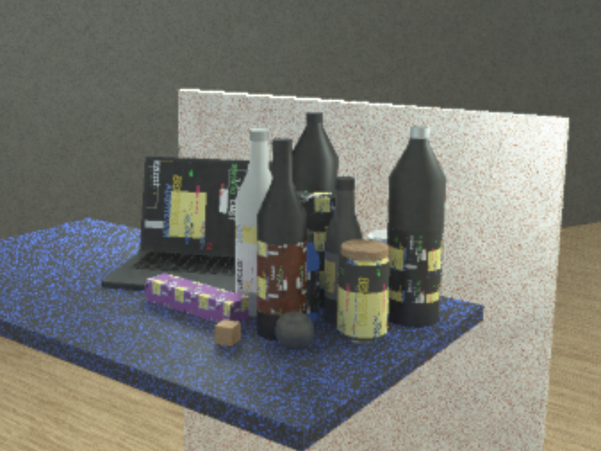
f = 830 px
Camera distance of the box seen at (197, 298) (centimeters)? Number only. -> 134
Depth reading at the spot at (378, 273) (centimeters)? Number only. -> 123
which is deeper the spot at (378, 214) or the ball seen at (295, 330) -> spot at (378, 214)
